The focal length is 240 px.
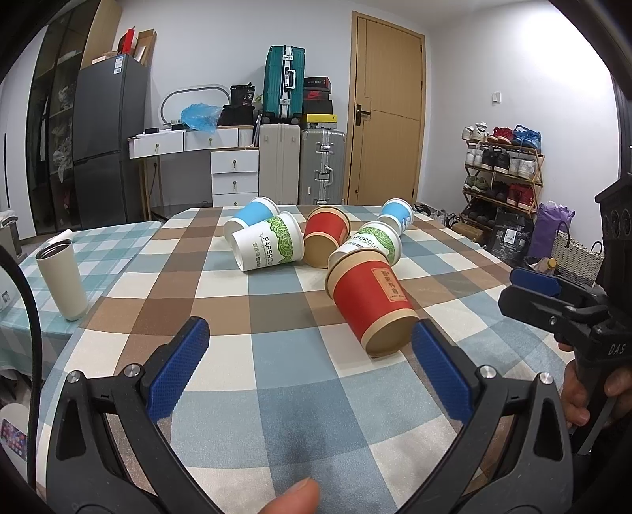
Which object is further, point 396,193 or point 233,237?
point 396,193

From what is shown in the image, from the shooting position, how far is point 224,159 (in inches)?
67.68

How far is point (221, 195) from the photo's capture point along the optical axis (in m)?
1.842

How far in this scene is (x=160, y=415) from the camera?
61mm

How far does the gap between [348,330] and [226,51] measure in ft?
9.222

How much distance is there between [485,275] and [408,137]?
3141 mm

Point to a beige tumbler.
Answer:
[63,280]

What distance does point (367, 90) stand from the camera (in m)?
2.479

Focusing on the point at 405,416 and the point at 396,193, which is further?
the point at 396,193

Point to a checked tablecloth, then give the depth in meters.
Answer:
(276, 395), 0.163 meters

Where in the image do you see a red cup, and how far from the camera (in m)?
(369,302), 0.197 m

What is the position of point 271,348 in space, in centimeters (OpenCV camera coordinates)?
(-3.6, 9.1, 21.0)

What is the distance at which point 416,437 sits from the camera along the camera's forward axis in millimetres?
125

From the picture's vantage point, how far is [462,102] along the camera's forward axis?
2.207 metres

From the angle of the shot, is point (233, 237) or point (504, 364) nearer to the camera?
point (504, 364)

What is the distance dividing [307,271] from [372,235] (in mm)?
104

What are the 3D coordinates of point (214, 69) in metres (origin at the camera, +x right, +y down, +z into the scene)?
(-0.989, -1.853, 1.847)

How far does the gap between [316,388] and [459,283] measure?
28.0 cm

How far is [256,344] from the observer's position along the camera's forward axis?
0.213m

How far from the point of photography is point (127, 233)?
2.218 ft
